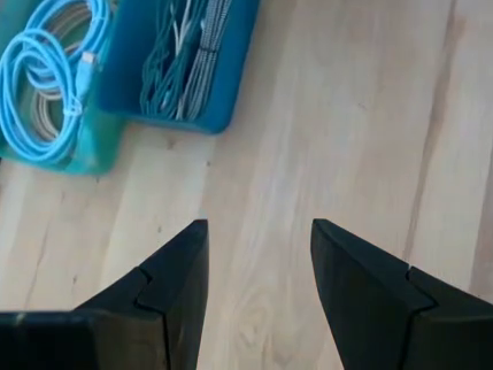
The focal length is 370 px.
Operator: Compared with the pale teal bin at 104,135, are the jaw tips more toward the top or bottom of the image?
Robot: bottom
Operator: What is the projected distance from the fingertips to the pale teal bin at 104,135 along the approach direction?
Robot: 0.287 m
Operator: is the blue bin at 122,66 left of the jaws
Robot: yes
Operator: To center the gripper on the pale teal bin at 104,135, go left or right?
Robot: left
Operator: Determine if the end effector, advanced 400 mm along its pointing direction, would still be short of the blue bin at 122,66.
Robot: no
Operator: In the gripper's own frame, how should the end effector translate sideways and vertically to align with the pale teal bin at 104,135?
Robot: left by 0.139 m, then down by 0.048 m
